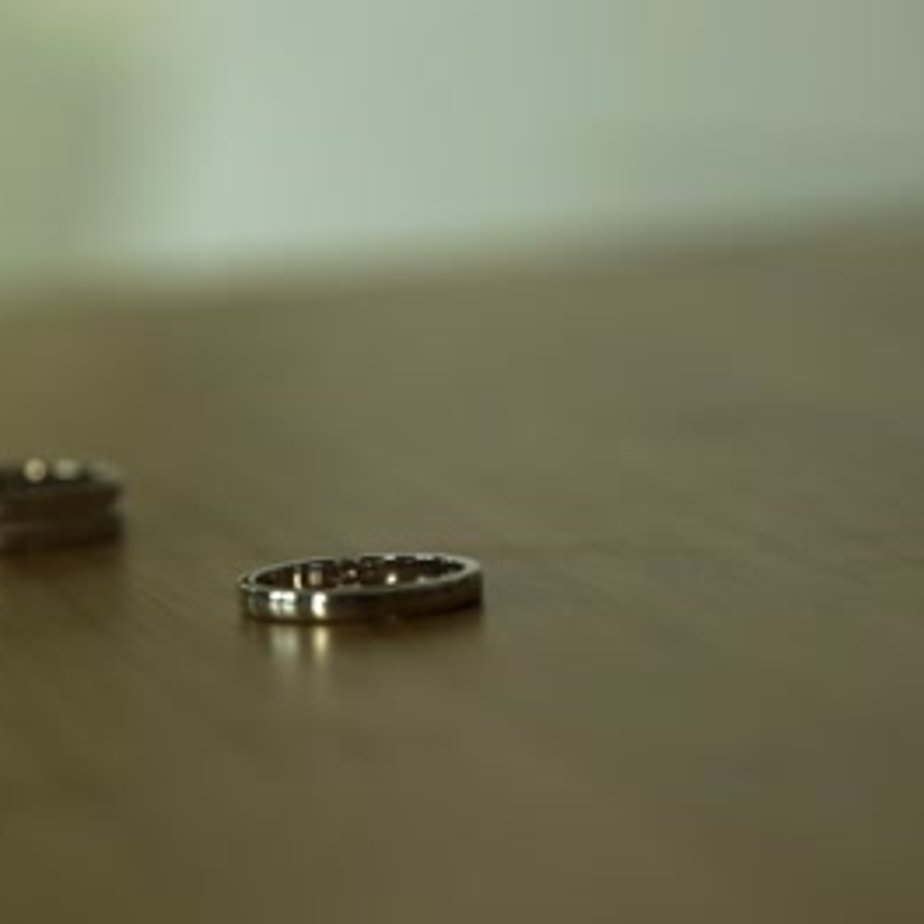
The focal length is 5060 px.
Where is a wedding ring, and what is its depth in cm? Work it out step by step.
Pixel: (362, 589)
Edge pixels: (243, 596), (481, 582)
Span in the image = sqrt((481 - 243)**2 + (596 - 582)**2) = 238 px
Actual span ~ 2.0 cm
Depth = focal length * actual span / span in the image = 5060 * 2.0 / 238 = 42.5 cm
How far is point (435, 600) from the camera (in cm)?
42.2
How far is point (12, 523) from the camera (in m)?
0.50
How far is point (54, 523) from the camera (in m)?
0.50
